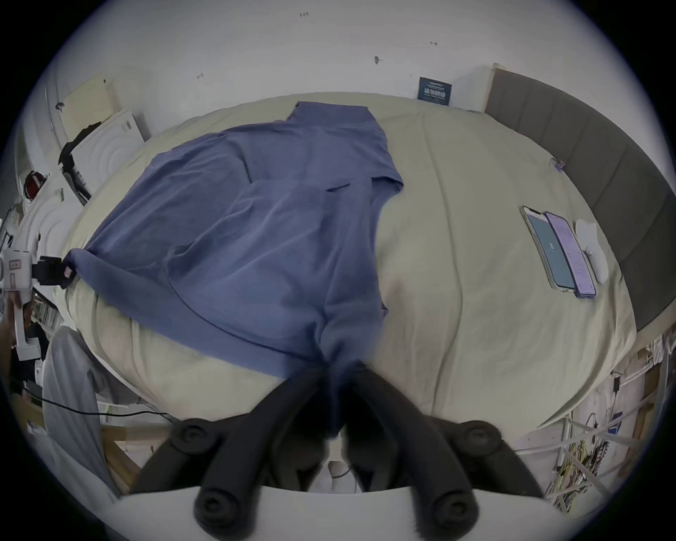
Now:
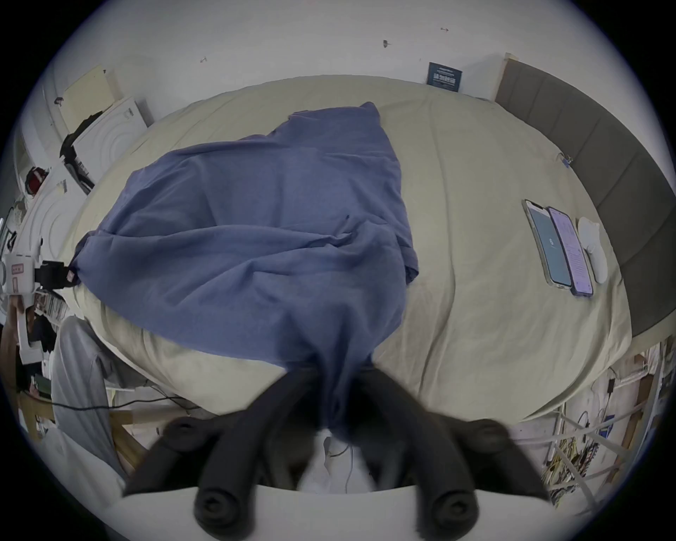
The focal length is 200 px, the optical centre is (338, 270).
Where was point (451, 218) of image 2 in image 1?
[453, 228]
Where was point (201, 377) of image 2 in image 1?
[195, 400]
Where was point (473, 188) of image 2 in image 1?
[472, 197]
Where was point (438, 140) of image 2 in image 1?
[434, 151]
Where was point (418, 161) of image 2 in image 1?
[415, 173]
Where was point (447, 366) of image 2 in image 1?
[460, 381]
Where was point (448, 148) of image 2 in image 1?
[444, 159]
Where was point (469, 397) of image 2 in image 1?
[484, 410]
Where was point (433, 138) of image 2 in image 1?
[429, 150]
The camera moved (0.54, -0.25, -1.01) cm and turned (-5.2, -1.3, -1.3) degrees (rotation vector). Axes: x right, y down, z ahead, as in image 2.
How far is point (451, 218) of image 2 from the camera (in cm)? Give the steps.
In image 1: (453, 228)
Lens distortion: too large to triangulate
Depth by eye ≈ 19.7 cm
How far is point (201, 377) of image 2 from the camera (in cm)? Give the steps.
In image 1: (195, 400)
Lens distortion: too large to triangulate
Depth by eye ≈ 13.1 cm
